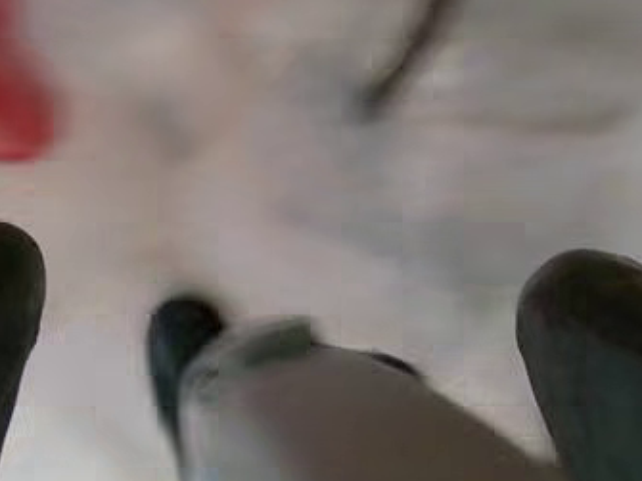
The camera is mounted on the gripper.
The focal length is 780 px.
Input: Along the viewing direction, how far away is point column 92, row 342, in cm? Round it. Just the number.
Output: 61
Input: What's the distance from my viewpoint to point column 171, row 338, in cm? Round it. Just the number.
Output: 59
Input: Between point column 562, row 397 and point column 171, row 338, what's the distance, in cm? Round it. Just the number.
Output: 51
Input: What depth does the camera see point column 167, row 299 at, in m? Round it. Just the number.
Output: 0.62
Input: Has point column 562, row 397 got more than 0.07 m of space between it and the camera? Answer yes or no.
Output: Yes.
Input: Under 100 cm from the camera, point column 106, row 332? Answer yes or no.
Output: Yes.
